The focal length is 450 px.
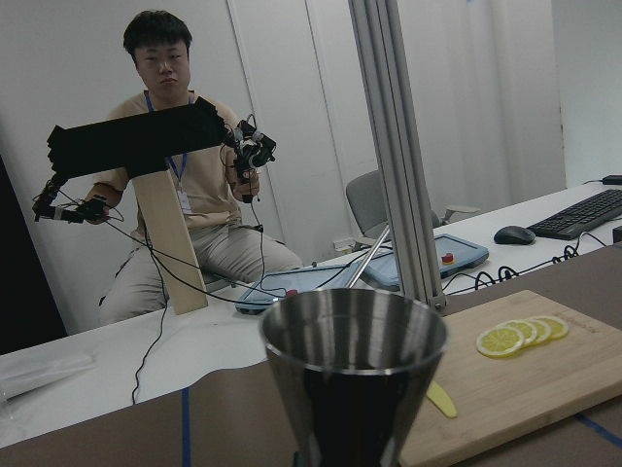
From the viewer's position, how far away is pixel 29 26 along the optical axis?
2.131 meters

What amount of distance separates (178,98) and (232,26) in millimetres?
1013

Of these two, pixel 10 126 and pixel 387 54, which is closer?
pixel 387 54

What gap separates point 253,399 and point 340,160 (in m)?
2.217

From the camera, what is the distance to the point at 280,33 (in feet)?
8.111

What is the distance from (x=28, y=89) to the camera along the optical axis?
2.173 meters

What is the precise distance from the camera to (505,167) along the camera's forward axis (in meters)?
2.679

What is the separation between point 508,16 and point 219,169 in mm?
1788

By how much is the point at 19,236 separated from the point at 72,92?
74.9 cm

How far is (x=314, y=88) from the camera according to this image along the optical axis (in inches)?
101.59

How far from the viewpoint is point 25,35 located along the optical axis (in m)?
2.131

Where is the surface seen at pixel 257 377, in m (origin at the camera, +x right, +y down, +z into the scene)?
(-0.079, 0.206, 0.657)

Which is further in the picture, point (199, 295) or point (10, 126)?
point (10, 126)

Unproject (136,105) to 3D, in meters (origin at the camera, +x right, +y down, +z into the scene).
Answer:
(-0.647, -0.482, 1.670)

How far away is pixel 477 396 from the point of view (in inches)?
19.49

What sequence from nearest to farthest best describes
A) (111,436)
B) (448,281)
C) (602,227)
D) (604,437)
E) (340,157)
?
(604,437)
(111,436)
(448,281)
(602,227)
(340,157)

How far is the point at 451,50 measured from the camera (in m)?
2.729
